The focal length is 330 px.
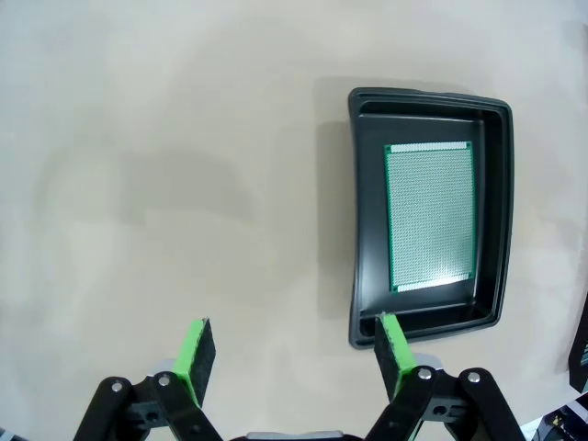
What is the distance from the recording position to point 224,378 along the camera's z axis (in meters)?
0.27

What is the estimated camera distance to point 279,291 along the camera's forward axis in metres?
0.26

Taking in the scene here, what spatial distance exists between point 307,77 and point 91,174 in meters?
0.19

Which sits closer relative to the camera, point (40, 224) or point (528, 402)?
point (40, 224)

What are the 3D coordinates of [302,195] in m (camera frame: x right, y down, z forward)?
(0.006, -0.022, 0.247)

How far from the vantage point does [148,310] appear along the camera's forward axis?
0.26 metres

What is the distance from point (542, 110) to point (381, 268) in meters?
0.23

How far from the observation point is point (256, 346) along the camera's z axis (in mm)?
267

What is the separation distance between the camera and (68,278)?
24.7 centimetres

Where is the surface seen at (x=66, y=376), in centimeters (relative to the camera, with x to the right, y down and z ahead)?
(-24.1, 16.0, 26.4)

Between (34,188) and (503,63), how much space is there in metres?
0.44

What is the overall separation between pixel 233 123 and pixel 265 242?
0.09 meters

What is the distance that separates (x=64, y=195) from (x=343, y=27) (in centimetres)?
26.9

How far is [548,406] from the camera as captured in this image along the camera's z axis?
0.32m

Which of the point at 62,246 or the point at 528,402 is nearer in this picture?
the point at 62,246

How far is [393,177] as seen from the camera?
246 mm

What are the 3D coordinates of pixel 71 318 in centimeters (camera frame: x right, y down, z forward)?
(-21.1, 8.8, 25.4)

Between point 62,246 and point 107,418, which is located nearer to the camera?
point 107,418

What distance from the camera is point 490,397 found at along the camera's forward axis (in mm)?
80

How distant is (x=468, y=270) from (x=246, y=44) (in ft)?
0.86

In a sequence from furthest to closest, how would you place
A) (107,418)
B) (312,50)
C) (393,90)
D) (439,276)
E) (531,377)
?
(531,377), (439,276), (312,50), (393,90), (107,418)

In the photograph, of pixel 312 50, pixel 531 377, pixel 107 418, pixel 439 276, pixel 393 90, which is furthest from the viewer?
pixel 531 377

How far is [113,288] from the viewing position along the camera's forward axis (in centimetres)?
25.1
